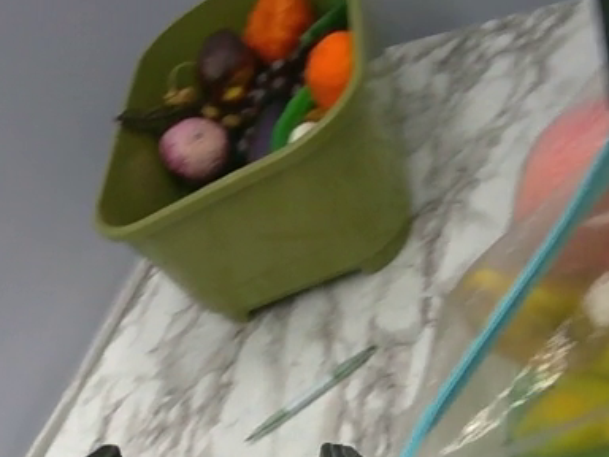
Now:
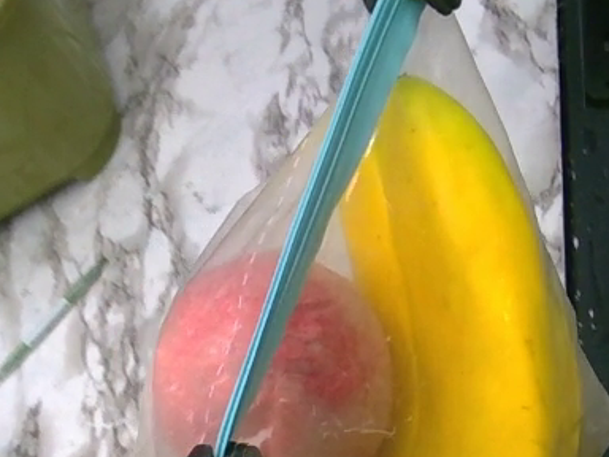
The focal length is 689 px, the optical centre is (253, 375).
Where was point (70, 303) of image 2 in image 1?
[334, 381]
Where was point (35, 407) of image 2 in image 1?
out of view
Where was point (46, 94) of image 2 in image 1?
[353, 192]
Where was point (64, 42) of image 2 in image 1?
[378, 149]
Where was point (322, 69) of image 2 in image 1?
out of view
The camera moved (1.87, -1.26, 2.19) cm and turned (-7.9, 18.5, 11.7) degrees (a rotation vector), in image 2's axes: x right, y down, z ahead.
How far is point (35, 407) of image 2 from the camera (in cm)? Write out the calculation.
Match in image 1: out of view, so can't triangulate
Estimated depth ≈ 53.4 cm
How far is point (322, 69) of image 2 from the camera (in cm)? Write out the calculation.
Match in image 1: out of view, so can't triangulate
Estimated depth ≈ 53.7 cm
